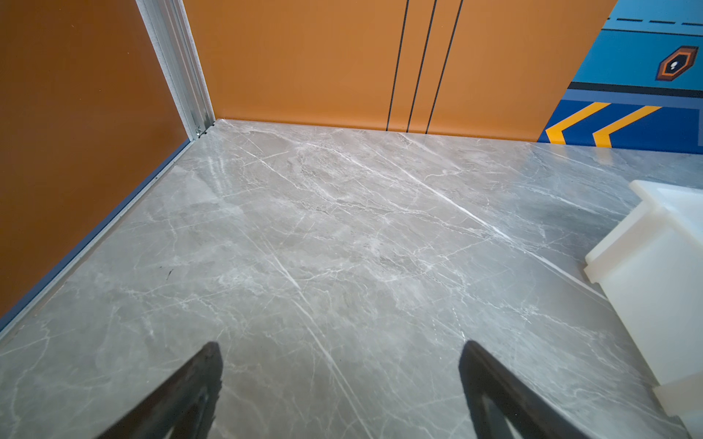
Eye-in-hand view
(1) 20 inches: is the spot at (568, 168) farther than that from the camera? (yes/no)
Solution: No.
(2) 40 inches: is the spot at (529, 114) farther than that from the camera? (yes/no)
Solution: No.
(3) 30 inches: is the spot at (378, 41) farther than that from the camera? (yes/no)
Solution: No.
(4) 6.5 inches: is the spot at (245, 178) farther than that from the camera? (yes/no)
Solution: Yes.
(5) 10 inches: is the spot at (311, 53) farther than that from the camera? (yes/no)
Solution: Yes.
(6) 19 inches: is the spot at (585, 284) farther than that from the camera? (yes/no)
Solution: No.
